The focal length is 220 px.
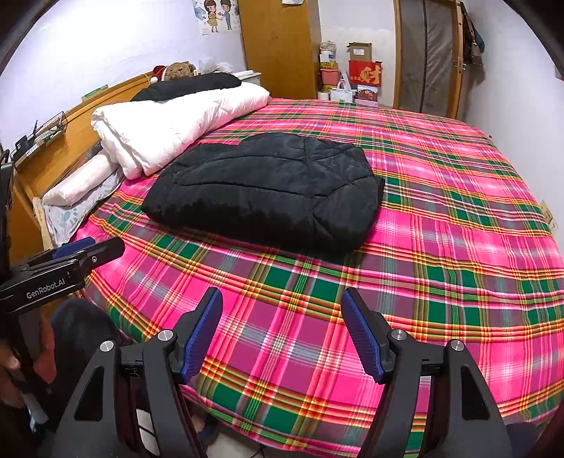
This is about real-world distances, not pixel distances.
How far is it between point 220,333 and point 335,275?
0.669 feet

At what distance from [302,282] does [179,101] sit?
0.903 meters

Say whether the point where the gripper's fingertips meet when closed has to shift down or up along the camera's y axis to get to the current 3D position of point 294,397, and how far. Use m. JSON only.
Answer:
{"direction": "down", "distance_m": 0.172}

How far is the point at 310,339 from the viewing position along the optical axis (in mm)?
278

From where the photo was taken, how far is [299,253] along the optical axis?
0.383 metres

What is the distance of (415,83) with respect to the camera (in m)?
1.954

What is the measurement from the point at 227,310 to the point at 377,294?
9.36 inches

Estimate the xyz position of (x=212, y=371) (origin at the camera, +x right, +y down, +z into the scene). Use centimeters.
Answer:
(-9.7, 19.2, 25.4)

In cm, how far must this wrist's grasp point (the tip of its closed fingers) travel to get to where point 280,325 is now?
19.2

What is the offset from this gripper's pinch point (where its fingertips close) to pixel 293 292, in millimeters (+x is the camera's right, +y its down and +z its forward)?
(19, 51, 203)

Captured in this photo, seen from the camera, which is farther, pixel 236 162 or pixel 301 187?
pixel 236 162

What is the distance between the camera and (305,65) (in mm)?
1817

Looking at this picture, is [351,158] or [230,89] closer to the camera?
[351,158]

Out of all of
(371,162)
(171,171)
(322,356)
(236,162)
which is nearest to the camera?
(322,356)

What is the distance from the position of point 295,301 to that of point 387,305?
5.69 inches

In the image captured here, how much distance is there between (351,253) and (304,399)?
0.828 feet

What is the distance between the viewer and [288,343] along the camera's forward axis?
10.91 inches

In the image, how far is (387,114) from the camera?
3.030 ft

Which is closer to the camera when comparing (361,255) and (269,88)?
(361,255)

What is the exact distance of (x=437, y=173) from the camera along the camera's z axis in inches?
20.35

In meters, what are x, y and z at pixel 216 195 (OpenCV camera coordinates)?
(-0.116, -0.074, 0.375)

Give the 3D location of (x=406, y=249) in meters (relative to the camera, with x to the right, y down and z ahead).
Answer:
(0.237, 0.025, 0.356)

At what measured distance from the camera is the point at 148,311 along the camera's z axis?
320 millimetres

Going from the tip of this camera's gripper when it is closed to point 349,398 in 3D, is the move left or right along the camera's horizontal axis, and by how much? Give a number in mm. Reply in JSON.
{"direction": "right", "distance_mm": 89}

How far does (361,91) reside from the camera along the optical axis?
2.053 meters

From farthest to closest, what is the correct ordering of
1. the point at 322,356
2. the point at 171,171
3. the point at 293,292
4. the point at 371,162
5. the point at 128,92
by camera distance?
the point at 128,92, the point at 371,162, the point at 171,171, the point at 293,292, the point at 322,356

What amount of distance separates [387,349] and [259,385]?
0.246 metres
